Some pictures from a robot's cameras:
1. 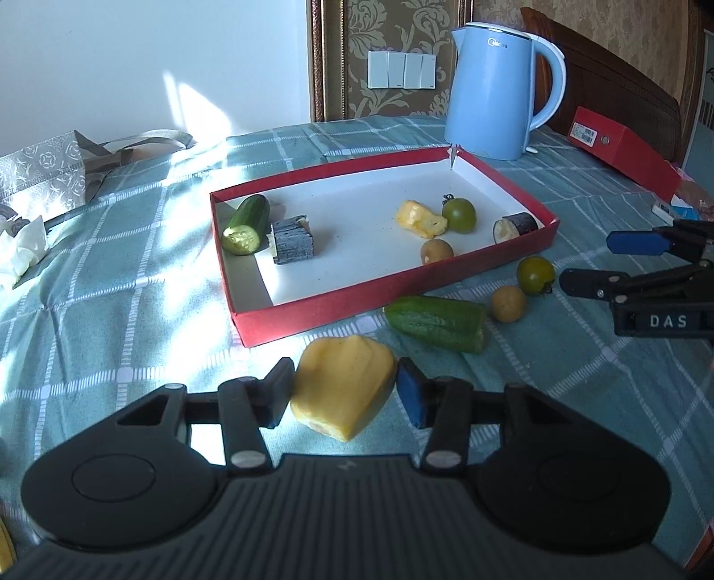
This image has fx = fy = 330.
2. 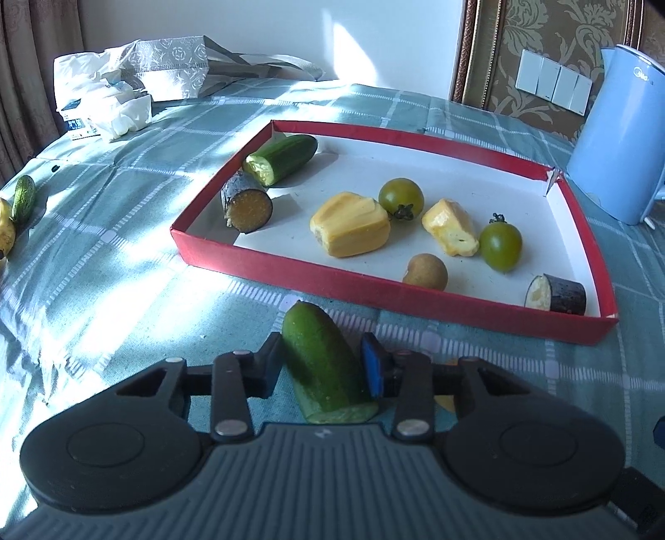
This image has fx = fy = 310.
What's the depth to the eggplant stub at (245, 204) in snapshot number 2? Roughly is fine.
Approx. 21 centimeters.
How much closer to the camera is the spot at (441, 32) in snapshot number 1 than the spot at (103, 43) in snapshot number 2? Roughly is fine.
9 centimeters.
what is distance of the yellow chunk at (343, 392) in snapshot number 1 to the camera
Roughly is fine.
Approx. 13 centimeters.
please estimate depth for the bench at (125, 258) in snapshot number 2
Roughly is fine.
Approx. 21 centimeters.
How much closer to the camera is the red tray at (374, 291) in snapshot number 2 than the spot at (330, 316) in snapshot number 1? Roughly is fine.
6 centimeters.
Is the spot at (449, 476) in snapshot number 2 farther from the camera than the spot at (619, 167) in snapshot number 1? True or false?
False.
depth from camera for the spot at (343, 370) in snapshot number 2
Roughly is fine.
Approx. 12 centimeters.
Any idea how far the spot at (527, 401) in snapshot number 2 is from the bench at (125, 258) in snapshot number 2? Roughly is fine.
Approx. 27 centimeters.
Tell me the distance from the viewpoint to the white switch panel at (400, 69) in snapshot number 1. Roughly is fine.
Approx. 64 centimeters.
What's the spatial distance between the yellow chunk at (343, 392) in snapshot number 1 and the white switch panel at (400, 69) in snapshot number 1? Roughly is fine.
Approx. 74 centimeters.
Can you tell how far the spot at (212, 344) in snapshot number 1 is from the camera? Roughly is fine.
Approx. 22 centimeters.
